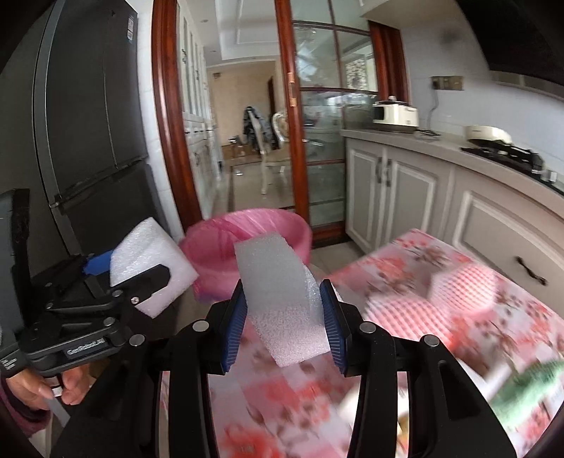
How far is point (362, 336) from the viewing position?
0.226 ft

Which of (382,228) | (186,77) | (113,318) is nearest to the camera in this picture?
(113,318)

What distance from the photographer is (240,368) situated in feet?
0.785

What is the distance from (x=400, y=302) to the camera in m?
0.222

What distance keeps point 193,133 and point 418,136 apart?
1.677m

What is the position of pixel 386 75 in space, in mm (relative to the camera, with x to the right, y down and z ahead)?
(717, -1103, 1104)

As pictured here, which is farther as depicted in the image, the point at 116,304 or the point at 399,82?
the point at 399,82

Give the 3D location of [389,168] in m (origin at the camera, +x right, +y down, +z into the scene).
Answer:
(0.462, -0.283, 0.849)

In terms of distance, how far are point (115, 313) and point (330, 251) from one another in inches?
57.18

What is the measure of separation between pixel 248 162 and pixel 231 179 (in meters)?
1.260

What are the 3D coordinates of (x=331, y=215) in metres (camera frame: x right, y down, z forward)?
(0.349, -0.128, 1.598)

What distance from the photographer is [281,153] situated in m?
2.721

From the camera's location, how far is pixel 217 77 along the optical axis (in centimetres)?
423.6

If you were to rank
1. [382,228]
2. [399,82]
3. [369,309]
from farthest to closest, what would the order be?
[399,82]
[382,228]
[369,309]

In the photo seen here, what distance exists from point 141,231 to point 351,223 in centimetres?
133.1

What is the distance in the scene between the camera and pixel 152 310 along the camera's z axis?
0.151 m

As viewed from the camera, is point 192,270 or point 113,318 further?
point 192,270

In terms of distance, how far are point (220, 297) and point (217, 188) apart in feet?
9.821

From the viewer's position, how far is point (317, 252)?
4.883 feet

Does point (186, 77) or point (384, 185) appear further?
point (186, 77)

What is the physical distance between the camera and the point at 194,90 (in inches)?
68.93

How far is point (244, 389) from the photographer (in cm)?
21.2

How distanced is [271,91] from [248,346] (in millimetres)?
5894
